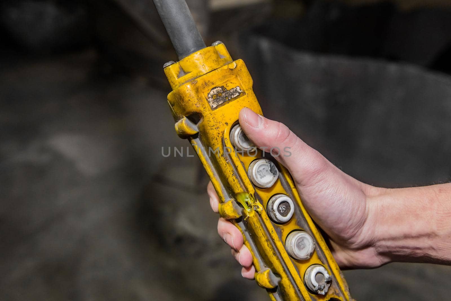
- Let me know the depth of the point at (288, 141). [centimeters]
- 34.2 cm
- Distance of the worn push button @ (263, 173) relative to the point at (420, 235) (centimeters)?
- 14.6 cm
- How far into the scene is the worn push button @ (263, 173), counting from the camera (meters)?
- 0.333 m
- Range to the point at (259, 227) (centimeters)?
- 33.2 cm
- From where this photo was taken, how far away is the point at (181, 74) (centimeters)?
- 32.2 cm
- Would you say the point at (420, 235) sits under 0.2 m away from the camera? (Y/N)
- N
